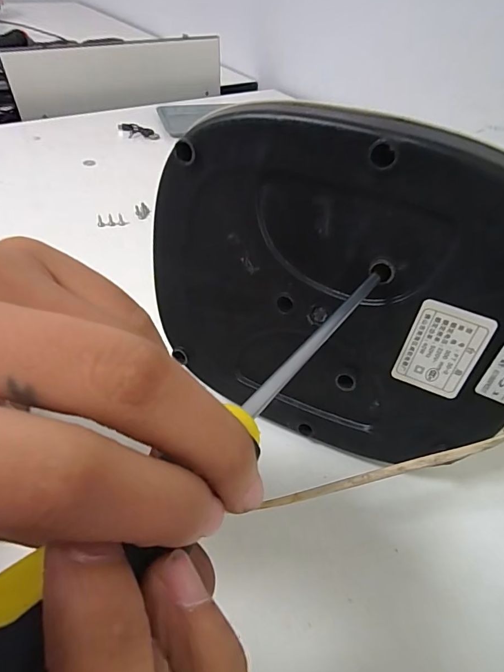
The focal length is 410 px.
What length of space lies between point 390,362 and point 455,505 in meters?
0.11

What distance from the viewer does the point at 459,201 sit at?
173 millimetres

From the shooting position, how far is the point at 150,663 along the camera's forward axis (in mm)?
63

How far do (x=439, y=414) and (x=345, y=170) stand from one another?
0.14m

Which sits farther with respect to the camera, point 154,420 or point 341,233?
point 341,233

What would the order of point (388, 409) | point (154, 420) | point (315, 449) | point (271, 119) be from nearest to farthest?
point (154, 420), point (271, 119), point (388, 409), point (315, 449)

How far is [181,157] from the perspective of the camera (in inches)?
8.55

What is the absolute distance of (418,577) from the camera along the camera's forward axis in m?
0.22

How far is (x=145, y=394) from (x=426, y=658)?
221 millimetres

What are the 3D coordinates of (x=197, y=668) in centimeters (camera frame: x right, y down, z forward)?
(-0.9, 5.8, 7.1)

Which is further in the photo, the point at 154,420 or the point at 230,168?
the point at 230,168

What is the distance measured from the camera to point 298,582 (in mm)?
220

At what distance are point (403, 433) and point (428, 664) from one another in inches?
4.46

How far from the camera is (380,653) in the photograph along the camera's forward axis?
19.8cm

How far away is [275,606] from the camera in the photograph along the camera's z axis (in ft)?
0.70

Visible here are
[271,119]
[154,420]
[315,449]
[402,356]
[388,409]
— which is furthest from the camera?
[315,449]

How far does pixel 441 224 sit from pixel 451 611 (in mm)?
199

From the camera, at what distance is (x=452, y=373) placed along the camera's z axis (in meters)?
0.21

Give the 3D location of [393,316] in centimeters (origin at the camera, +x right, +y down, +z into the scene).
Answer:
(7.2, -1.0, 20.9)

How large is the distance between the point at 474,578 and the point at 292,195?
0.757ft

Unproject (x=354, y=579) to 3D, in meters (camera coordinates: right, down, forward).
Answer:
(0.057, 0.133, 0.222)

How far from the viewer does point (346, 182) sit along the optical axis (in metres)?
0.19
